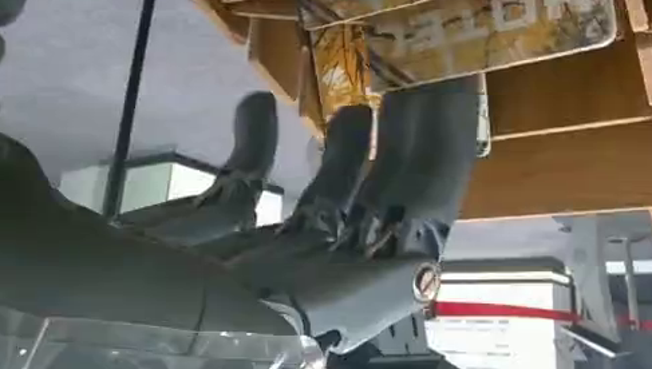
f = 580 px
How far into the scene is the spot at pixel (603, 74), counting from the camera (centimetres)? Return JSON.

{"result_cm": 14.4}

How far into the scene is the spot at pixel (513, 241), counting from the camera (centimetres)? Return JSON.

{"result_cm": 497.1}

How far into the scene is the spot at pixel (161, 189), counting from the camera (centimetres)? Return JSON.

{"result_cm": 288.0}

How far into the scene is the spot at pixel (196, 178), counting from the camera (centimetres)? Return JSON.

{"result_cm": 299.9}

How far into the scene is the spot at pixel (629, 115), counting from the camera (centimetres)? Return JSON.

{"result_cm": 13.8}

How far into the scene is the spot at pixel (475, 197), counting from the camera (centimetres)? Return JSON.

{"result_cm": 18.0}

